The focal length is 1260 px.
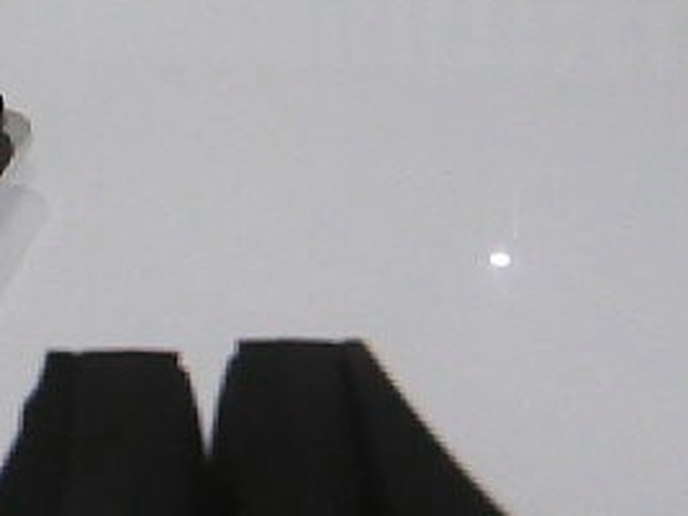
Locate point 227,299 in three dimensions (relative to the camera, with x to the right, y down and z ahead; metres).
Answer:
(-0.038, 0.014, 0.415)

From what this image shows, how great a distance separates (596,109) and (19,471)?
44.7cm

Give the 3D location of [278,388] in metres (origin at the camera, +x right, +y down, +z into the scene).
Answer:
(-0.006, 0.011, 0.110)

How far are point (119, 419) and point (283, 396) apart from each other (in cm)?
1.5

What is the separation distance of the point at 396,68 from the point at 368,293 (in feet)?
0.524

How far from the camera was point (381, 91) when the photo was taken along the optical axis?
53.1 centimetres

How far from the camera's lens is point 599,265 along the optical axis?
1.421ft

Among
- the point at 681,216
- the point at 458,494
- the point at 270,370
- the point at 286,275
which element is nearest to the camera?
the point at 458,494

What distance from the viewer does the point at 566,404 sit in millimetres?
380

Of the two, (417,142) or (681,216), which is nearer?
(681,216)

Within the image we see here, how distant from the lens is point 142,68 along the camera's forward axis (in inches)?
21.63

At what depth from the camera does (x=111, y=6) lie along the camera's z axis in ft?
1.983

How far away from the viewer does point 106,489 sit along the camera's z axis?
3.62 inches

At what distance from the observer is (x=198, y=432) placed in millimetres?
103

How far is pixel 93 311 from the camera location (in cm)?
40.8

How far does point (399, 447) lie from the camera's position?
9.8cm

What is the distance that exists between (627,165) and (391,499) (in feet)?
1.339

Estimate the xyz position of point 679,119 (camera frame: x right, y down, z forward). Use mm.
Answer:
(129, -55, 512)

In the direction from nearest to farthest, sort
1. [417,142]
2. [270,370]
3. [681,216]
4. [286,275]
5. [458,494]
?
[458,494] → [270,370] → [286,275] → [681,216] → [417,142]

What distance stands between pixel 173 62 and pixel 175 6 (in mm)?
61

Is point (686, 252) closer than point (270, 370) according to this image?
No

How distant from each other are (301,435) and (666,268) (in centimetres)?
34.6
